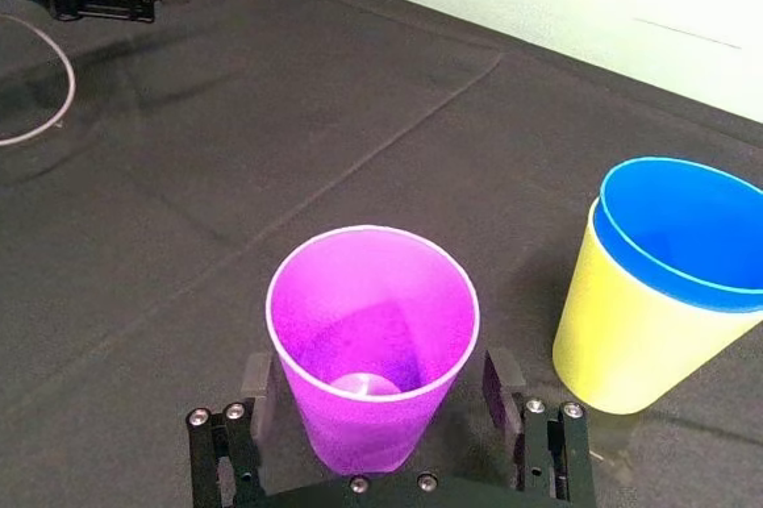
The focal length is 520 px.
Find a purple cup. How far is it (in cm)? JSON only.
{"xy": [372, 309], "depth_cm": 20.1}
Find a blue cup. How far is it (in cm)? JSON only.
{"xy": [676, 221], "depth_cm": 20.2}
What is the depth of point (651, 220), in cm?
20.5
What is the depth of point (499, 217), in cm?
30.4
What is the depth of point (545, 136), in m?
0.366
